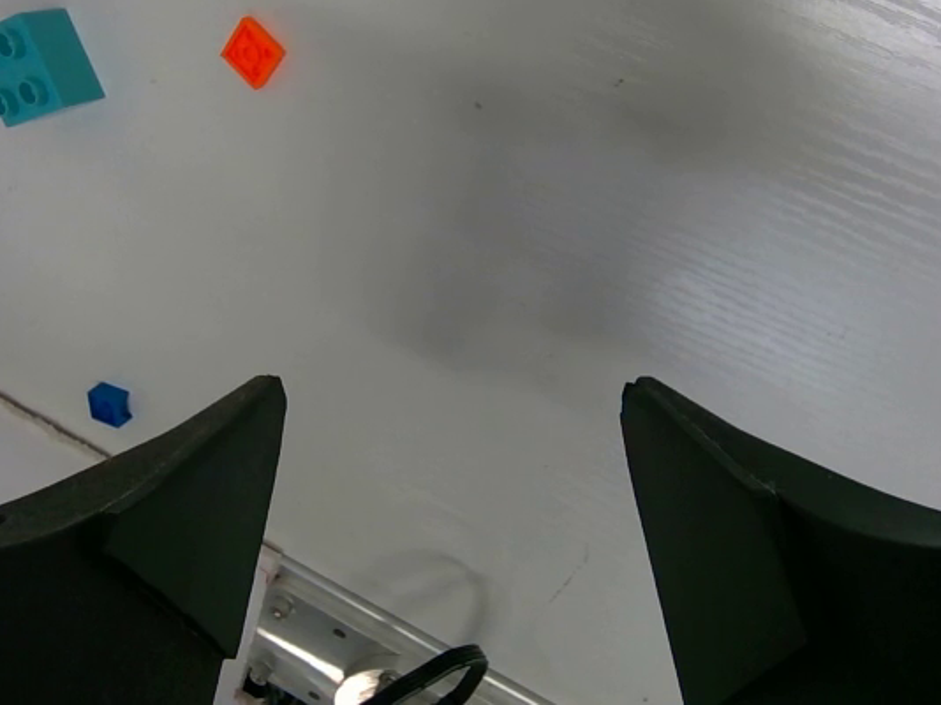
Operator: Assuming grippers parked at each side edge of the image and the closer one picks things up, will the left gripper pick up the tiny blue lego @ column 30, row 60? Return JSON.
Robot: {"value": "yes"}
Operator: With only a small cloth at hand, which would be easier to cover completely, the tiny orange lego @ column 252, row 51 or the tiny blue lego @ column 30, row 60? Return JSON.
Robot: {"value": "the tiny orange lego"}
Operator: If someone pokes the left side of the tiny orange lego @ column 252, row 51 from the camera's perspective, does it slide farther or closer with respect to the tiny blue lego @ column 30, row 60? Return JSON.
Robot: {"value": "farther"}
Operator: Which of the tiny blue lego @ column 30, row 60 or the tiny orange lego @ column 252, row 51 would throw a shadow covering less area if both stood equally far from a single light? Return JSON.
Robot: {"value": "the tiny orange lego"}
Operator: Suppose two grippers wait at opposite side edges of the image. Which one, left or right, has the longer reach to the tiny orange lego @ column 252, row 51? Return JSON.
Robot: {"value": "right"}
